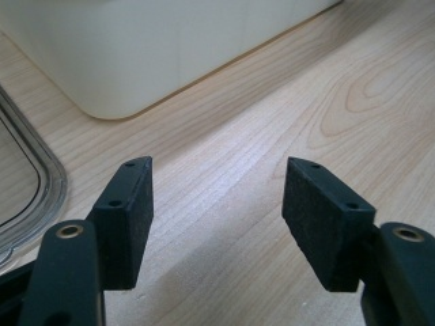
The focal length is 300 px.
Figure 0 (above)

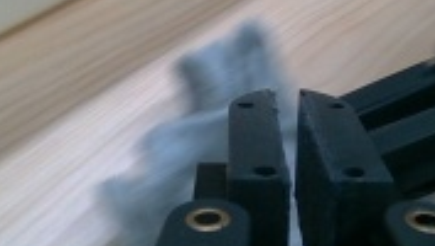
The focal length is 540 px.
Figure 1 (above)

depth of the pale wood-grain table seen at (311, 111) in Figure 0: 19.0 centimetres.
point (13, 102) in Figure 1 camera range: 16.9 centimetres.
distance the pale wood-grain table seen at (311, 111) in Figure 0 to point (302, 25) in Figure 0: 11.1 centimetres.
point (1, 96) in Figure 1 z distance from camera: 16.9 centimetres.
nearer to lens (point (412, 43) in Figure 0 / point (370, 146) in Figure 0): Point (370, 146) in Figure 0.
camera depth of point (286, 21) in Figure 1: 20.8 centimetres.
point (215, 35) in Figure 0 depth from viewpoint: 18.1 centimetres.
